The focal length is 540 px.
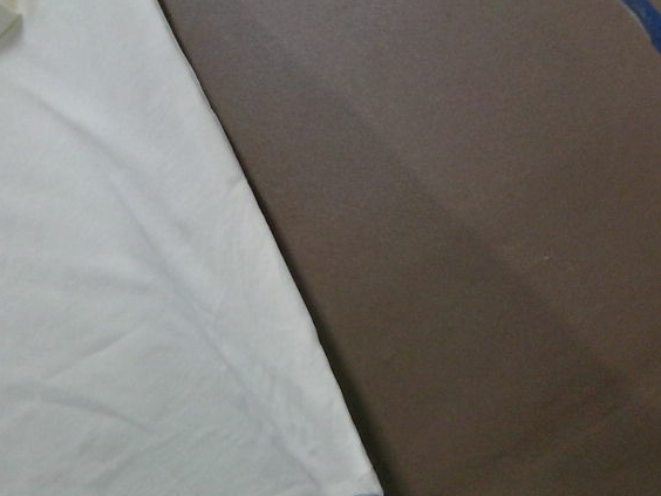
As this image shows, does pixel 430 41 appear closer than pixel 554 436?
No

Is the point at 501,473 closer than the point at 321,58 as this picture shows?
Yes

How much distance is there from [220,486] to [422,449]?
0.086 metres

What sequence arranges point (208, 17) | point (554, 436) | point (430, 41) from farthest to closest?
1. point (208, 17)
2. point (430, 41)
3. point (554, 436)

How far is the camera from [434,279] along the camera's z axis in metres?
0.221

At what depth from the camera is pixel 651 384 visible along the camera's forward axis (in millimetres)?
202

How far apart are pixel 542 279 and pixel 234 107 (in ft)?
0.496

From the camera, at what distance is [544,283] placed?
212mm

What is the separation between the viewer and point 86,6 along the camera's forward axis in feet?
0.864

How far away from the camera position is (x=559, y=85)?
21.7cm

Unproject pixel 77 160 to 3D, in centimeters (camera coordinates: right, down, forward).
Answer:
(-12.0, -4.2, 25.8)

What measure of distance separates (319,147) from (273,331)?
0.082m

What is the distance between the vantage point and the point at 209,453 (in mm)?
233

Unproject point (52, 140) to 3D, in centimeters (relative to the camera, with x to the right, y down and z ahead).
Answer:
(-13.4, -5.2, 26.2)

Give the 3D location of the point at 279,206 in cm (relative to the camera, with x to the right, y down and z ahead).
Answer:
(-2.2, -1.8, 23.6)

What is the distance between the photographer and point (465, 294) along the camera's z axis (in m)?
0.218

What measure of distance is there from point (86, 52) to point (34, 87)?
3.2 centimetres

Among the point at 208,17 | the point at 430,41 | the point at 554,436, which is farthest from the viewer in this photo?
the point at 208,17

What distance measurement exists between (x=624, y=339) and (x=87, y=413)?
228mm

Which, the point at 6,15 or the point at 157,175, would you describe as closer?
the point at 157,175

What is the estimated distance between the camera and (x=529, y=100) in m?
0.219

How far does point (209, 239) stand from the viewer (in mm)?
240

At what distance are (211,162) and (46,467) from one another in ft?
0.515
